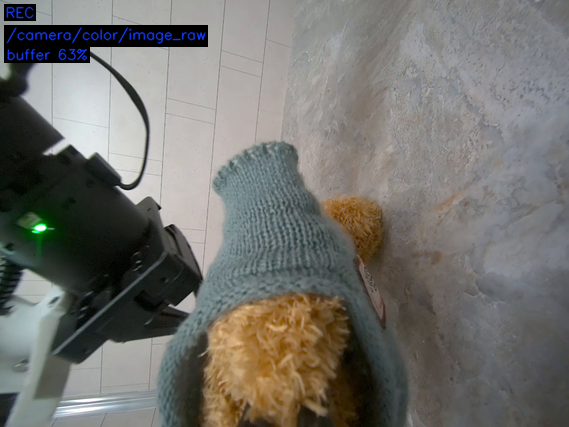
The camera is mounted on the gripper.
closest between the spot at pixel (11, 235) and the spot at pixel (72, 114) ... The spot at pixel (11, 235)
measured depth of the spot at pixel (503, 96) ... 0.170 m
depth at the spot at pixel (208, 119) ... 0.707 m
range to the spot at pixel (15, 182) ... 0.102 m
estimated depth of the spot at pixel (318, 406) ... 0.059 m
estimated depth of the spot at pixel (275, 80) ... 0.745 m
